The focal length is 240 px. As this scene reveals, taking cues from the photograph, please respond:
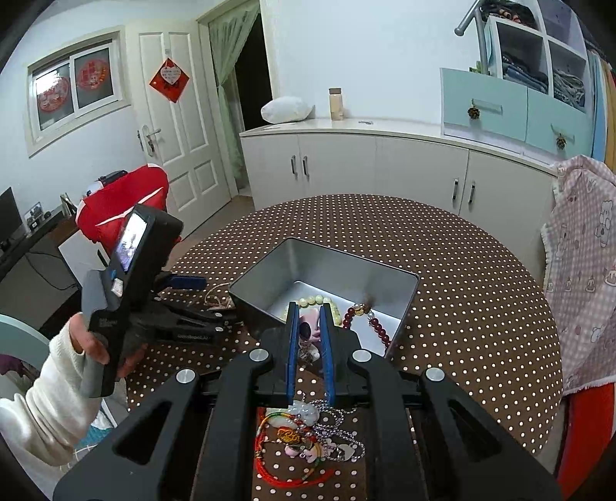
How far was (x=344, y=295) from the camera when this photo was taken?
0.830 ft

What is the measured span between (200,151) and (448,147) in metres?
1.93

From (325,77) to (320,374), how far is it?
1556mm

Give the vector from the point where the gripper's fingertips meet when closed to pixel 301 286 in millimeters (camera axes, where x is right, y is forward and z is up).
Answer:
(-9, 152, -5)

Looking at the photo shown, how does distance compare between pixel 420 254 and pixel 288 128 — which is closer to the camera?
pixel 420 254

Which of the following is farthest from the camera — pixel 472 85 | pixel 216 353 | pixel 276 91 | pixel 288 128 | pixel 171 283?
pixel 276 91

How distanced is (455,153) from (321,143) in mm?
576

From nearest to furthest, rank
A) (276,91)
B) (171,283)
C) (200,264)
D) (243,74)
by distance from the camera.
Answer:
(171,283)
(200,264)
(276,91)
(243,74)

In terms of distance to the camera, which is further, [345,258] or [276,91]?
[276,91]

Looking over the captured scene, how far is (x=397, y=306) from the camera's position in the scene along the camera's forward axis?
0.22m

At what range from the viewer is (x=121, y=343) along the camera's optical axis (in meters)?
0.14

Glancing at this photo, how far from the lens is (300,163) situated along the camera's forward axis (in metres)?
1.10

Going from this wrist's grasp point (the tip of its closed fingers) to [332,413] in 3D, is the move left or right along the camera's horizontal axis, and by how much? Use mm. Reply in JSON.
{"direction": "right", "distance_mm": 19}

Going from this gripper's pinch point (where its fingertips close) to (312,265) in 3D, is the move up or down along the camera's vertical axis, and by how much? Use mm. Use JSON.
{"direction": "up", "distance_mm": 21}

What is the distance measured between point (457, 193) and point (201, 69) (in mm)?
2240

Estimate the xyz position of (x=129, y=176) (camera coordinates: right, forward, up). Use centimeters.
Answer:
(-75.8, 76.6, 31.7)

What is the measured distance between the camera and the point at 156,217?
153 millimetres

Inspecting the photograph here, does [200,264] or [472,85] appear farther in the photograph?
[472,85]

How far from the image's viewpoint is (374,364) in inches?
2.66

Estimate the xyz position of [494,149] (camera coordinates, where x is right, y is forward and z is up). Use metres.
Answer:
(0.686, 0.608, 0.372)

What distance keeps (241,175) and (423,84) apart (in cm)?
197.5

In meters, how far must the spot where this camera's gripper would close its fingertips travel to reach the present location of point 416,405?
0.08

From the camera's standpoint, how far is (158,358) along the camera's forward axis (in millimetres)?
210

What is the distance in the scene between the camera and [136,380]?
18.4 centimetres

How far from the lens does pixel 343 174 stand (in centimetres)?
102.0

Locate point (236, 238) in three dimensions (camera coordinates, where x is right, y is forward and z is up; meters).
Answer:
(-0.122, 0.396, 0.022)

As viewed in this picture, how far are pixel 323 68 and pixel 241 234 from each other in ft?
4.43
